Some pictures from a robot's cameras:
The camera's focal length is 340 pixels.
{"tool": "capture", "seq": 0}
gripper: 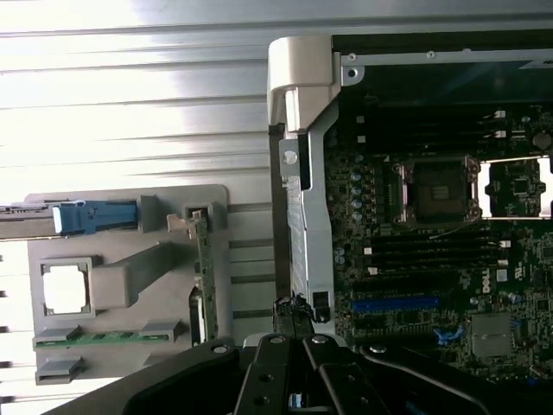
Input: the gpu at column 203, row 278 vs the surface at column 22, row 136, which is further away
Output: The surface at column 22, row 136.
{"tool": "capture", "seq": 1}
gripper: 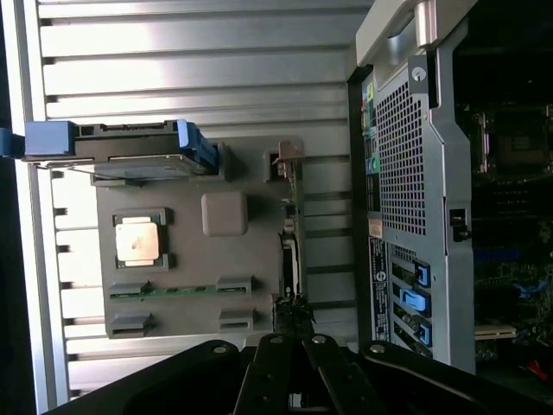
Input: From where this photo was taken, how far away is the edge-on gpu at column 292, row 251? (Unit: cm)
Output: About 28.7 cm.
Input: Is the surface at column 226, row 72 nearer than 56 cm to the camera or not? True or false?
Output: True.
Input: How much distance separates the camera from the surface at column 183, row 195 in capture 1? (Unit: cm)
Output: About 35.7 cm.
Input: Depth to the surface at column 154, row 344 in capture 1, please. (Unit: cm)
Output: About 36.9 cm.
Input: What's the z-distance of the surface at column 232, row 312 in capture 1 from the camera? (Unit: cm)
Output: About 35.6 cm.
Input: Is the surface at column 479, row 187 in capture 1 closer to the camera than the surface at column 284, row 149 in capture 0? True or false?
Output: False.
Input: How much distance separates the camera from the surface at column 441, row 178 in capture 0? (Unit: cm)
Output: About 36.1 cm.
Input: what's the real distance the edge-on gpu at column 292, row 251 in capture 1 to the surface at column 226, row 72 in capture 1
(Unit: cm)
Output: About 20.7 cm.
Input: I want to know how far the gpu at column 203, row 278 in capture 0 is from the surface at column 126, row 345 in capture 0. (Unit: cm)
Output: About 15.5 cm.
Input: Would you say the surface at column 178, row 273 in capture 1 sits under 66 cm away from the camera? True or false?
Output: True.
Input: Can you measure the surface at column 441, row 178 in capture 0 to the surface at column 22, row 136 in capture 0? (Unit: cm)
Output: About 45.6 cm.
